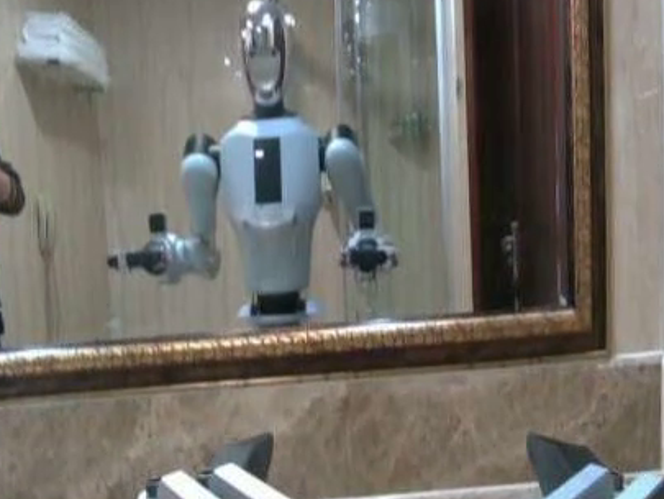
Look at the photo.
### Estimate depth: pixel (x=154, y=368). Answer in inches. A rough figure will do.
28

### Is pixel (x=269, y=81) at a shallower depth than pixel (x=584, y=89)?
No.

### Please report the distance between the lens and pixel (x=568, y=379). Answer in inches. A rough figure will do.
27

